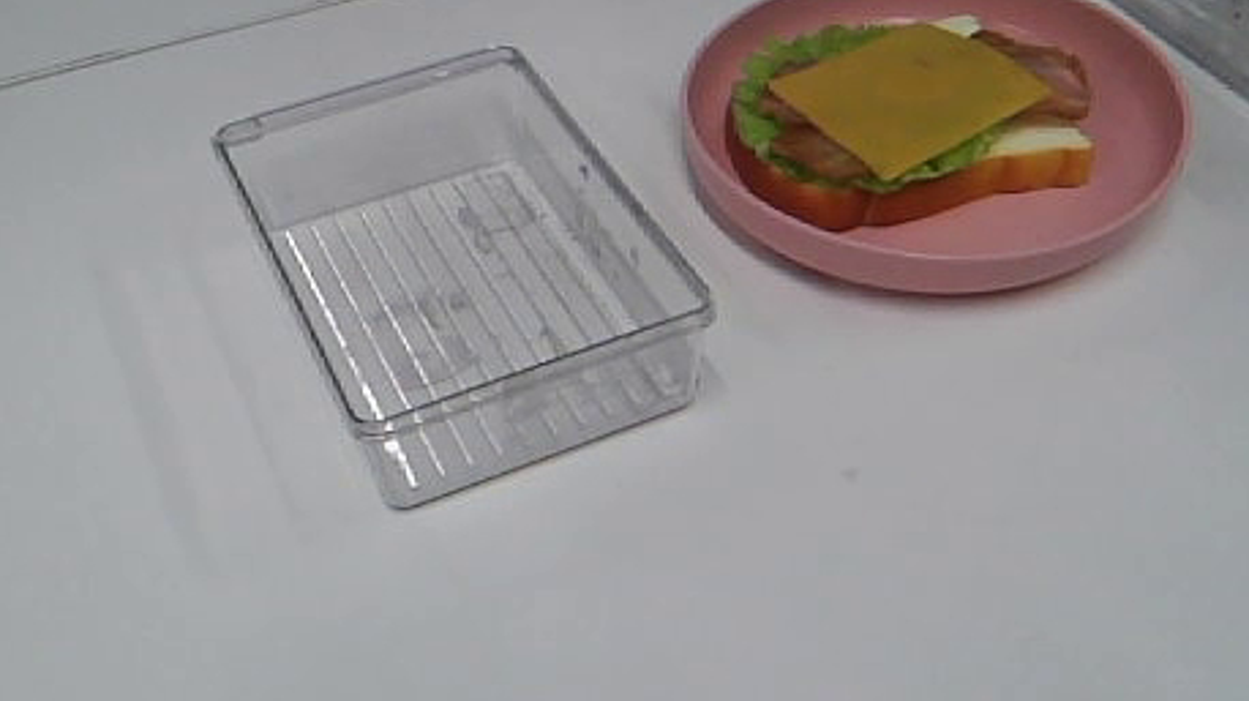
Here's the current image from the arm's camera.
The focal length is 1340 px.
the sandwich located at x=876, y=124 overall length: 15.0 centimetres
the sandwich located at x=876, y=124 depth: 55.5 centimetres
straight-line distance the sandwich located at x=876, y=124 to the plate located at x=1002, y=241: 7.0 centimetres
